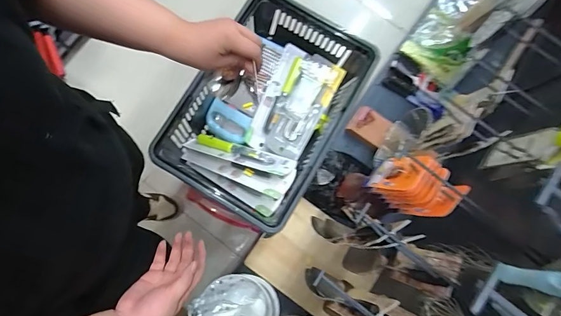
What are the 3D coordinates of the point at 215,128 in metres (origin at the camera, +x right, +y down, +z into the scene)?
(-0.169, -0.075, 0.905)

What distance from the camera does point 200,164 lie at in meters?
0.85

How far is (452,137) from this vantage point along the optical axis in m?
0.73

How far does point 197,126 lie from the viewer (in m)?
0.94

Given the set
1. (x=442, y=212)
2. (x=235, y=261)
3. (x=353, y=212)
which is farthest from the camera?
(x=235, y=261)

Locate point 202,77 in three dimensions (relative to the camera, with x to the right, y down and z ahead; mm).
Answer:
(-167, -171, 745)

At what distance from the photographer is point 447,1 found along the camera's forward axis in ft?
5.08

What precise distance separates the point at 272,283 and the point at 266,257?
88mm

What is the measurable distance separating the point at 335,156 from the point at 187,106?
0.70 metres

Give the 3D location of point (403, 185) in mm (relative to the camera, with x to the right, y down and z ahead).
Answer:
(227, 52, 703)

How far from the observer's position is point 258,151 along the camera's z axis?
873 mm

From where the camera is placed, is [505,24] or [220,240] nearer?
[505,24]

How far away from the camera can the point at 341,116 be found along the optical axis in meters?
0.82

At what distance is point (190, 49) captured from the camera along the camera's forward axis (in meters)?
0.48

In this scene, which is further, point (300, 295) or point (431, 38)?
point (431, 38)

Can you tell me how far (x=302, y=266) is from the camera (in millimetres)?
1259

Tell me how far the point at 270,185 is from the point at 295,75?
282 mm

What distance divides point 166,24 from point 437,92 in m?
1.24

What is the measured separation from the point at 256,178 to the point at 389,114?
0.86 meters

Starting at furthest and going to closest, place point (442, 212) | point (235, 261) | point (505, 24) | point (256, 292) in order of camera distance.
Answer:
point (235, 261) → point (256, 292) → point (505, 24) → point (442, 212)

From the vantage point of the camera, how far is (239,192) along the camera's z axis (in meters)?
0.84

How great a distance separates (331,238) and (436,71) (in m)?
0.88

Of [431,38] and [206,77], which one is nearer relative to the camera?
[206,77]
